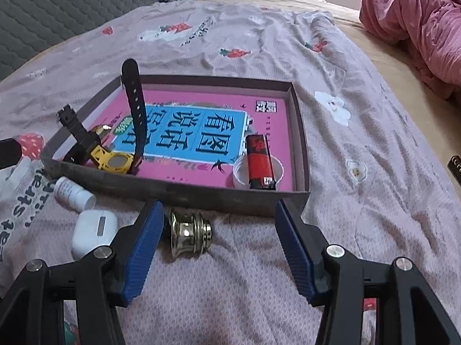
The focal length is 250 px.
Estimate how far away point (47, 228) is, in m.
0.201
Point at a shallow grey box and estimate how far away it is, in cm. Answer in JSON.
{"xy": [183, 192], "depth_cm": 21.7}
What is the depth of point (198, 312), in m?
0.154
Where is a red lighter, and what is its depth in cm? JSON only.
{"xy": [259, 162], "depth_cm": 23.0}
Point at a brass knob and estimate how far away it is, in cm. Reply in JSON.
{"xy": [189, 232], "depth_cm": 19.0}
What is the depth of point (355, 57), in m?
0.532
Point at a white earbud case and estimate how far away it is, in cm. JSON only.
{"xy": [93, 232], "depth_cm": 19.1}
